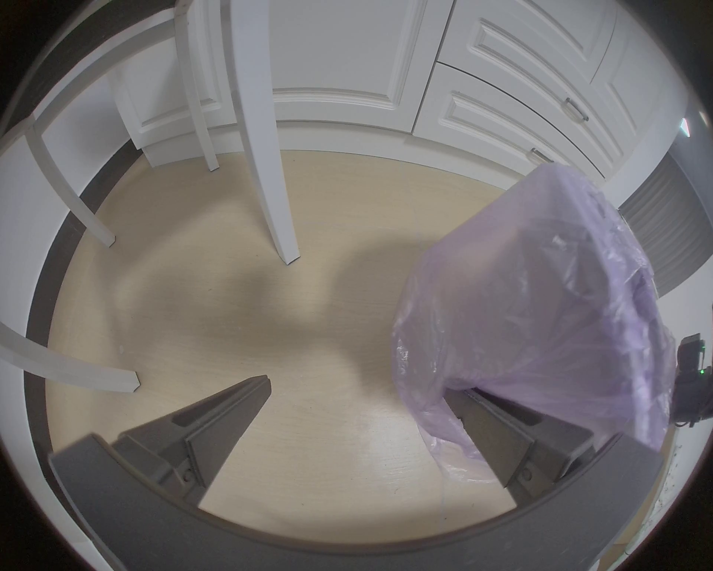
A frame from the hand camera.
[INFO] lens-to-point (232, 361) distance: 21.7 cm
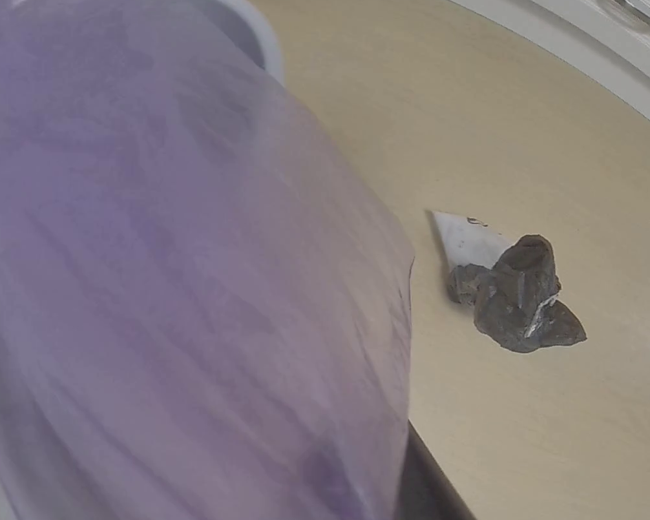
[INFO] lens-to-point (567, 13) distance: 36.5 cm
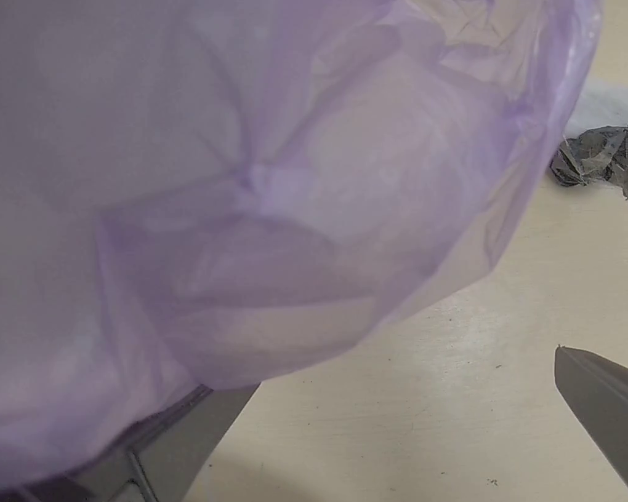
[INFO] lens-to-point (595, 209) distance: 19.9 cm
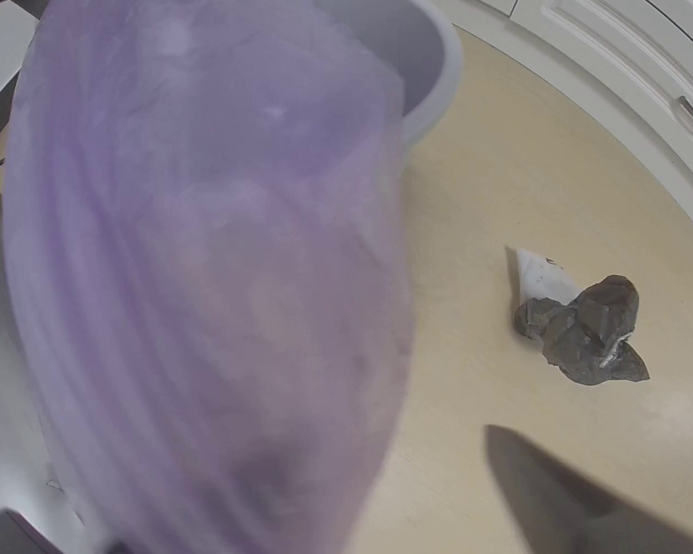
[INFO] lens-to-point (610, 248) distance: 33.6 cm
